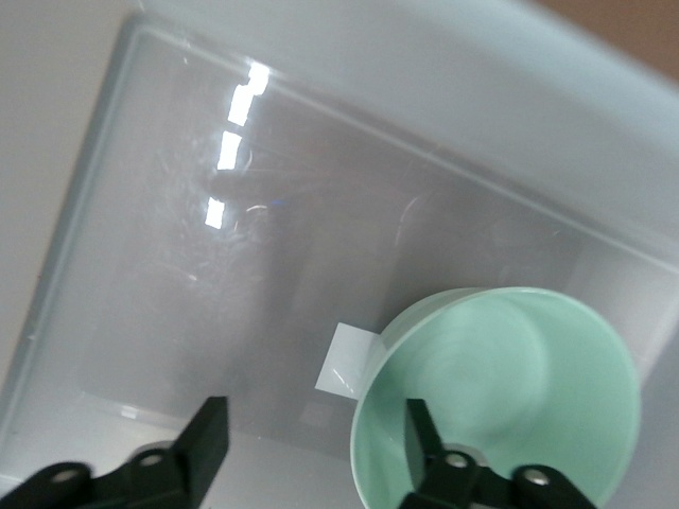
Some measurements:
**Question:** Tell me whether the bowl at [530, 382] sits left of the fingers.
Options: Yes | No
**Answer:** No

**Question:** How far ahead of your fingertips is the bowl at [530, 382], counting only the way the gripper faces?
Options: 2cm | 16cm | 5cm | 8cm
**Answer:** 5cm

